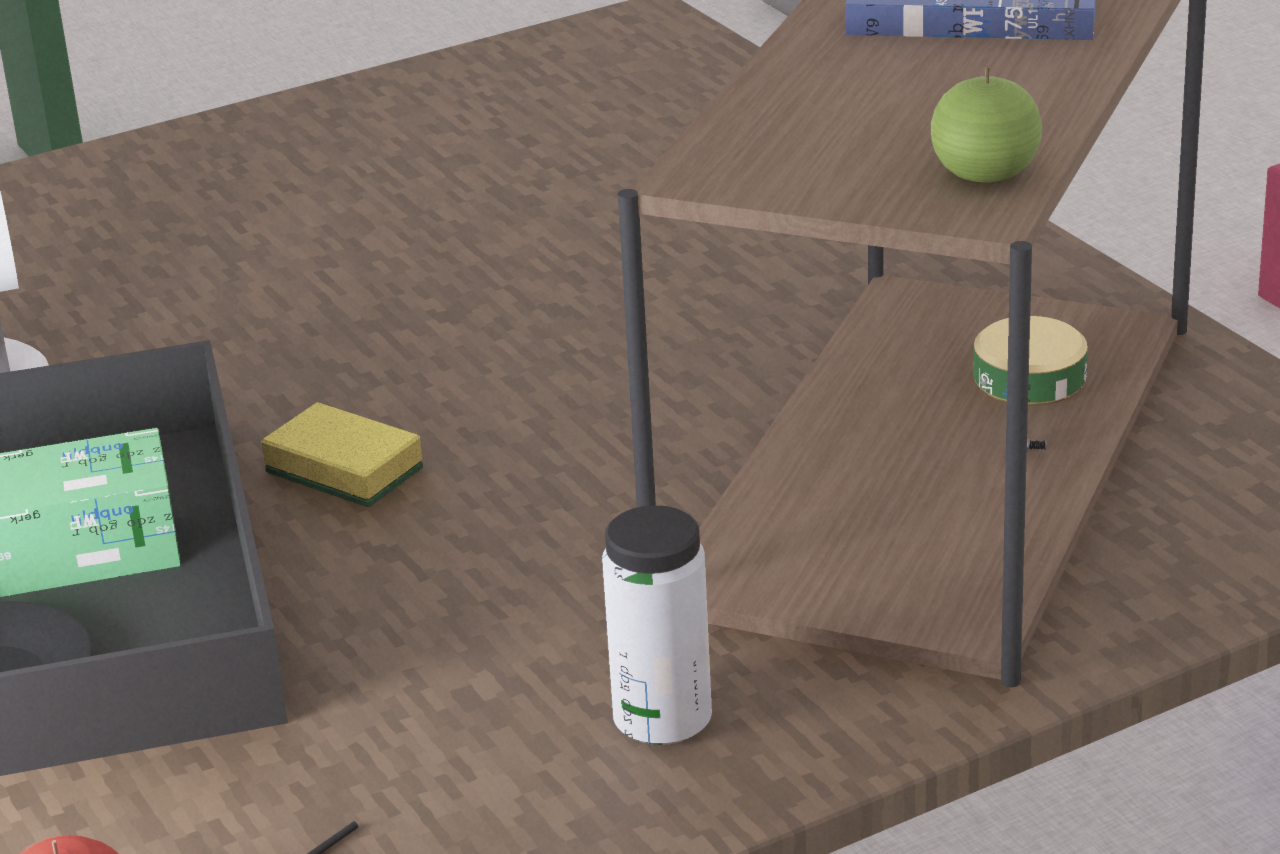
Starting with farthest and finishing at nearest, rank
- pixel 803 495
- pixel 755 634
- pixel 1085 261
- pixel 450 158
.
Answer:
pixel 450 158
pixel 1085 261
pixel 803 495
pixel 755 634

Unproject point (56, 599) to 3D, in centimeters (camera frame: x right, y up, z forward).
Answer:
(-40.8, -12.1, 189.3)

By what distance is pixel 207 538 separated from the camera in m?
1.951

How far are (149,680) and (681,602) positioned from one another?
346 mm

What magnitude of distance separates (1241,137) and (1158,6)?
8.509 ft

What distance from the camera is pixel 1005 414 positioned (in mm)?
2023

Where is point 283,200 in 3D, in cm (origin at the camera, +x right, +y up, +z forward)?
(-32.1, 20.4, 243.5)

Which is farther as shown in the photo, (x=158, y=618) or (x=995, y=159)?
(x=158, y=618)

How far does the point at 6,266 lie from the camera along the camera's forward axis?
202.4 cm

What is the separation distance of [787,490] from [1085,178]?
2.479 metres

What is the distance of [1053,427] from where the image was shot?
6.574 feet

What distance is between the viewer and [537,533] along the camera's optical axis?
1940mm

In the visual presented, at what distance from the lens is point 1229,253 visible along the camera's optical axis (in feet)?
13.340

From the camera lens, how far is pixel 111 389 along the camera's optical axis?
2.052 m

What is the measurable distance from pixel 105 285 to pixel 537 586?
62.0cm

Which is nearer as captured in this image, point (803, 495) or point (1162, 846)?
point (803, 495)

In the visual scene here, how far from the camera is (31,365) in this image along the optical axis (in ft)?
6.957
